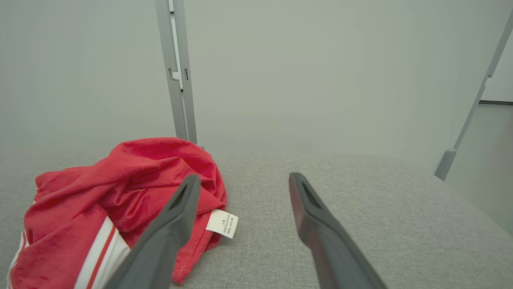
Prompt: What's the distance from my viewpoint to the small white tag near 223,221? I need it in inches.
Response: Approximately 9.6 inches.

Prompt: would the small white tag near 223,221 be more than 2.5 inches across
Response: No.

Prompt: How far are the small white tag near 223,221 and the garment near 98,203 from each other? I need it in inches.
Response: It comes to 5.0 inches.

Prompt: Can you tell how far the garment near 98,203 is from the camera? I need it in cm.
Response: Roughly 22.0 centimeters.

